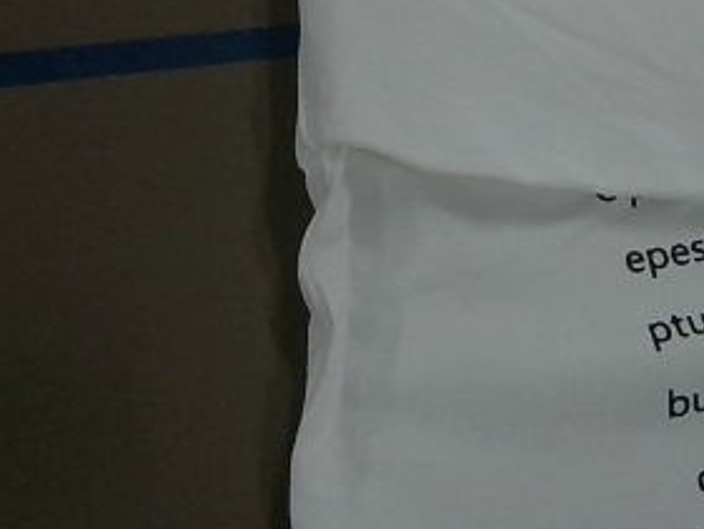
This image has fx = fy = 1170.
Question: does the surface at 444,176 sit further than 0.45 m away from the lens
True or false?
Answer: false

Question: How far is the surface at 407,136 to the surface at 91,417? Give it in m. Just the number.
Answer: 0.114

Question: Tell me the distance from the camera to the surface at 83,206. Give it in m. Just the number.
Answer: 0.325

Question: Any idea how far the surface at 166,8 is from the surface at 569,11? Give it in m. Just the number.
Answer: 0.121

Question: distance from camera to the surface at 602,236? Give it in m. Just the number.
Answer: 0.337

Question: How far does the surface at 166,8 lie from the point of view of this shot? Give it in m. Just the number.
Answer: 0.338

